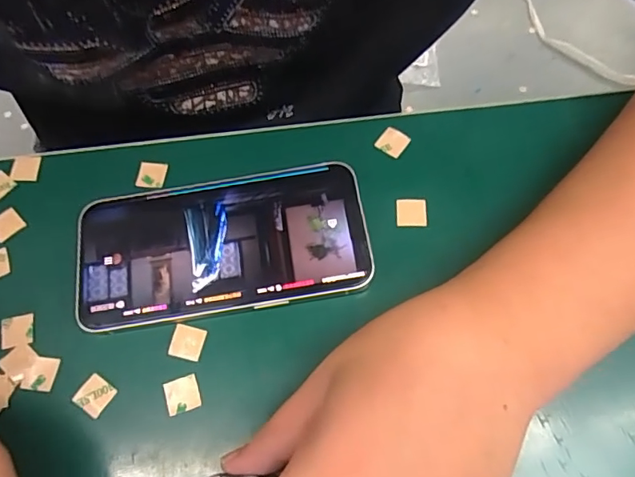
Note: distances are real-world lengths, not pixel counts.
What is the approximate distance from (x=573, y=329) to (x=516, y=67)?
1238 millimetres

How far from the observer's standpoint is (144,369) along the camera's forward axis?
237 millimetres

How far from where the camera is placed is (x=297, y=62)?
0.914 ft

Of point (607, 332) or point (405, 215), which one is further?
point (405, 215)

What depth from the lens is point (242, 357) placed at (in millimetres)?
239

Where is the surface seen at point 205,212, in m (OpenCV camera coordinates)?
(-0.058, -0.013, 0.260)

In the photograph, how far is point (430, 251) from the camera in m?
0.25

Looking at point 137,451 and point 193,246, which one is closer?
point 137,451

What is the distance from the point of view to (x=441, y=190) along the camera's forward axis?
0.27 metres

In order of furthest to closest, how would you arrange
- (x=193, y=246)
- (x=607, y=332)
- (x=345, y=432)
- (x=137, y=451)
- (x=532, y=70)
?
1. (x=532, y=70)
2. (x=193, y=246)
3. (x=137, y=451)
4. (x=607, y=332)
5. (x=345, y=432)

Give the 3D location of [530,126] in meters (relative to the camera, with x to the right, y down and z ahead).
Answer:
(0.118, -0.062, 0.277)

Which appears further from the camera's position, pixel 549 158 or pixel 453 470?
pixel 549 158

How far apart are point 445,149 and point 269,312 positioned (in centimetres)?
13.5

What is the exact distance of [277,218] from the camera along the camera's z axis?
25.7 centimetres

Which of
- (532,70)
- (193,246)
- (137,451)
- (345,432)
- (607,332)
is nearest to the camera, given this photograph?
(345,432)

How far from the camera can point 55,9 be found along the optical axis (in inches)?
8.65

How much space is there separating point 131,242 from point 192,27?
115 mm

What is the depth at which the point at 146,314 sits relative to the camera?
0.789 ft

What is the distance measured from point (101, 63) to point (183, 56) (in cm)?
4.6

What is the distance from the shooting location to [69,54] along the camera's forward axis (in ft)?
0.80

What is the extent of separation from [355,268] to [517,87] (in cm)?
117.4

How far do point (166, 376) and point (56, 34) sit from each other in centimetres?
16.6

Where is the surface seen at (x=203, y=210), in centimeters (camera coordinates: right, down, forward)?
(-5.9, -1.4, 26.1)
